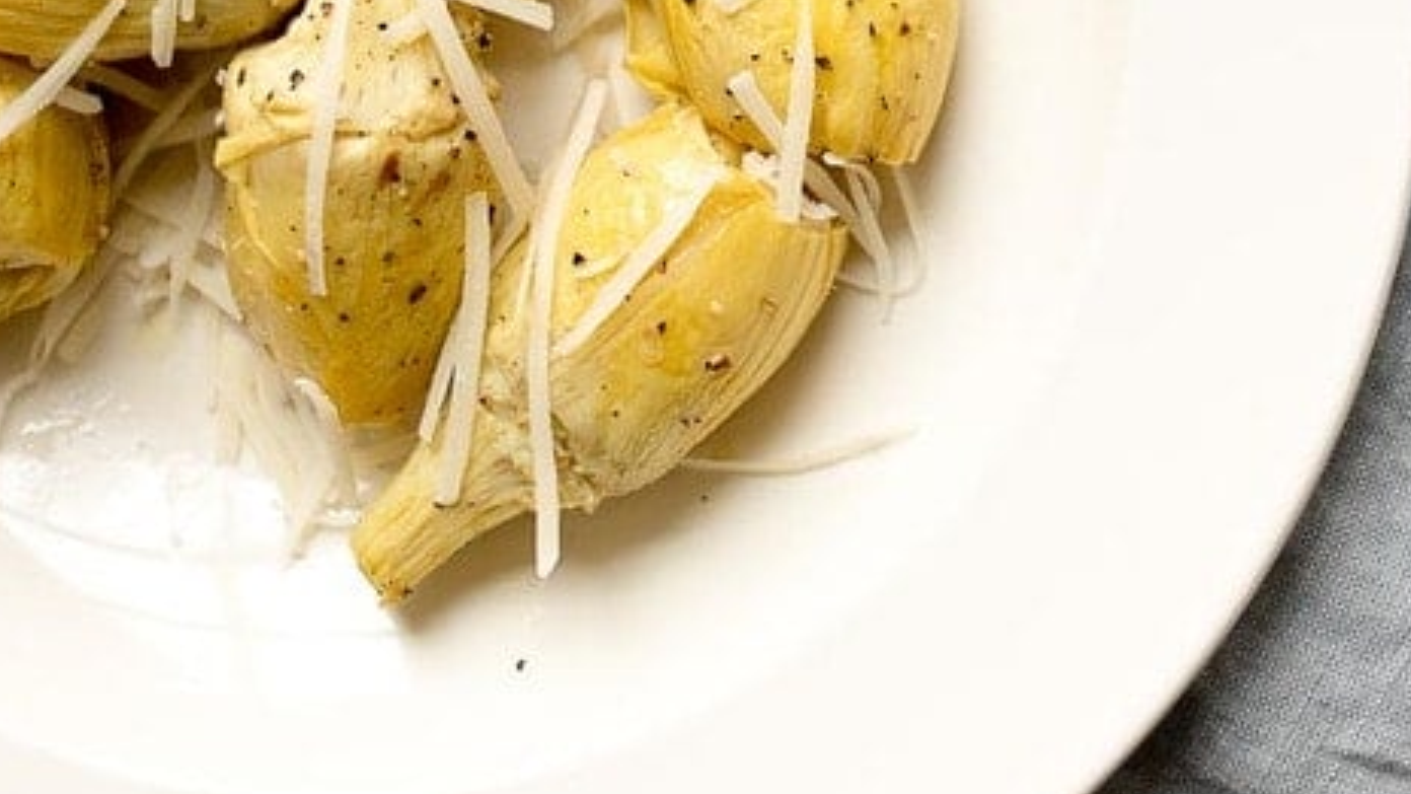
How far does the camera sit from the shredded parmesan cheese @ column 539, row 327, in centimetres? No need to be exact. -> 42
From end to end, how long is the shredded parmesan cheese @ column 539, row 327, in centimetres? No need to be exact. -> 5
